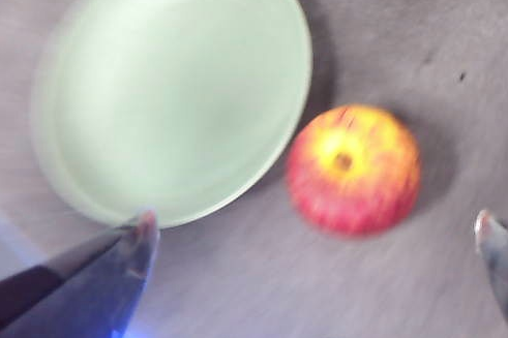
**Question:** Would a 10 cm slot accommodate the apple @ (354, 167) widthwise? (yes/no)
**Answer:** Yes

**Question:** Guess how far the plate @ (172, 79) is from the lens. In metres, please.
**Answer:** 0.344 m

